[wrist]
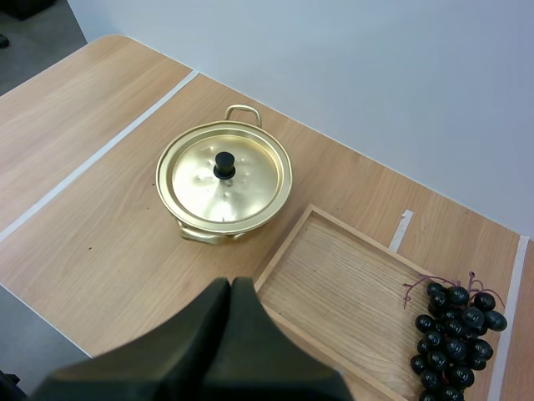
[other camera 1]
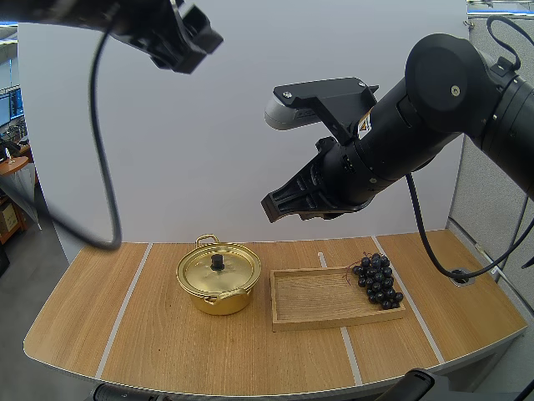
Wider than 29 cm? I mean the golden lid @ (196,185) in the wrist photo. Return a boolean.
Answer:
False
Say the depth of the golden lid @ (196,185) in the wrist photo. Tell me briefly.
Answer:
Roughly 39.2 cm.
